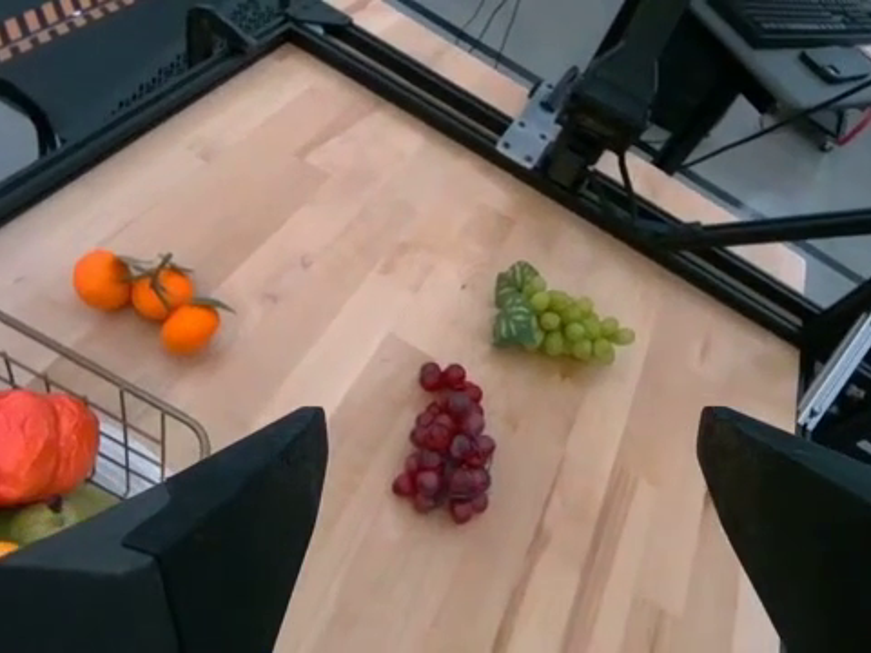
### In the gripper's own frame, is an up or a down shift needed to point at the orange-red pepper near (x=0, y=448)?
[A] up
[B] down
[B]

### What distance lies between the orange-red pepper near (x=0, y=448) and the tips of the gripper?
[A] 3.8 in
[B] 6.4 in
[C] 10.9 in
[C]

